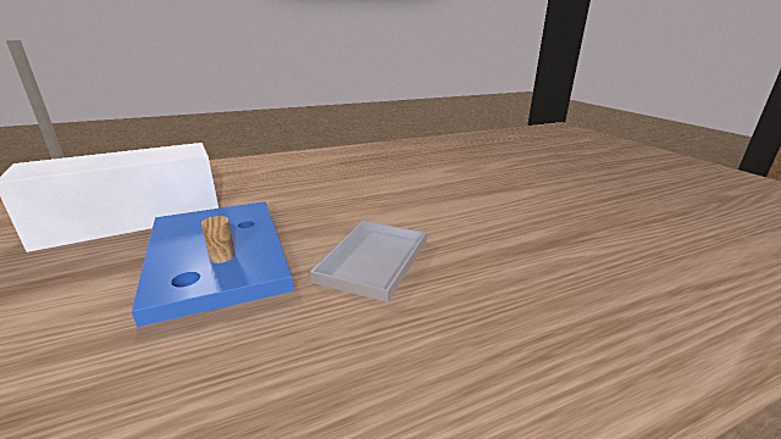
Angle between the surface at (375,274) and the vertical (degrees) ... 90
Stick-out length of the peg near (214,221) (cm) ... 3
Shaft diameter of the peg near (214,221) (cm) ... 2
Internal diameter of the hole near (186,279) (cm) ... 2
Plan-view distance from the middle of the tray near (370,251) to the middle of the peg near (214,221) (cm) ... 12
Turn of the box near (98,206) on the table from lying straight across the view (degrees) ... 29
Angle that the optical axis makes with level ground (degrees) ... 26
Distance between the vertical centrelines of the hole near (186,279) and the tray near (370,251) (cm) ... 14
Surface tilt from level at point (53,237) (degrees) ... 90
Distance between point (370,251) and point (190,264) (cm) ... 14
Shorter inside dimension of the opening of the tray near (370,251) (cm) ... 6
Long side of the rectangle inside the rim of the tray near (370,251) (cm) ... 9
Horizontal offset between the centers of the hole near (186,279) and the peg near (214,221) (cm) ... 3
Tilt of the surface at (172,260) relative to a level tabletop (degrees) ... 0
